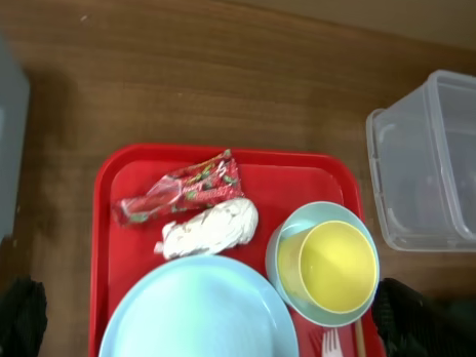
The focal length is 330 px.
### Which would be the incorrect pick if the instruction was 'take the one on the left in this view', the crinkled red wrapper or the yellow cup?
the yellow cup

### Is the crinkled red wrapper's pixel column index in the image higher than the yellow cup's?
no

